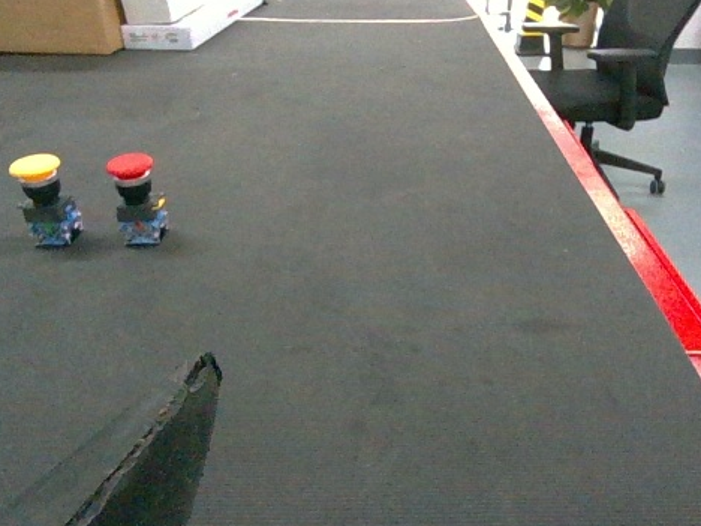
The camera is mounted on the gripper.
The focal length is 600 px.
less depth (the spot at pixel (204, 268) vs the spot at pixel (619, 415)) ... The spot at pixel (619, 415).
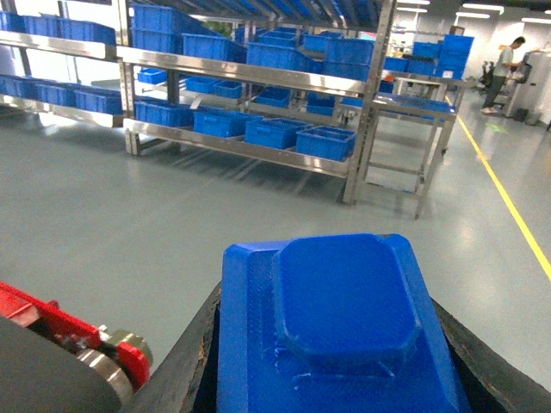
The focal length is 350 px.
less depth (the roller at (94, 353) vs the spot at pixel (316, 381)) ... The spot at pixel (316, 381).
